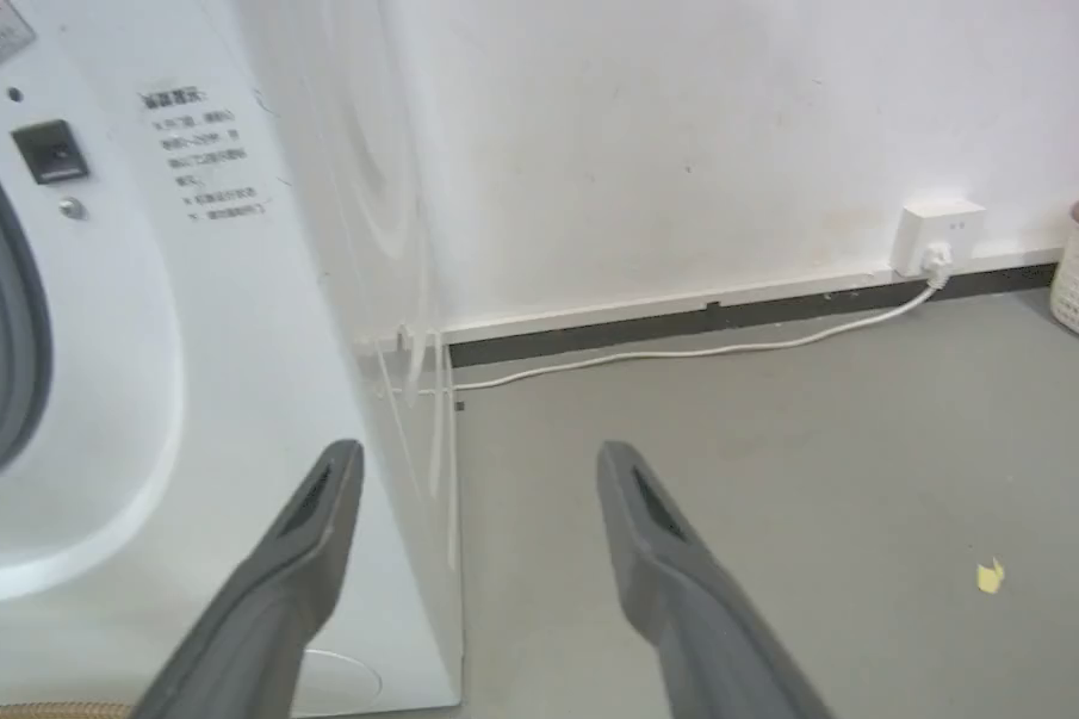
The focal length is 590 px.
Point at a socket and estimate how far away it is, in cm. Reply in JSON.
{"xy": [942, 218], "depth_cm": 74.7}
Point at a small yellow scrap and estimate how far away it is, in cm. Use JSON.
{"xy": [990, 574], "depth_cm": 53.3}
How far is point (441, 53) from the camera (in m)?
0.656
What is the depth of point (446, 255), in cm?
81.0
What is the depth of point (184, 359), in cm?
26.2
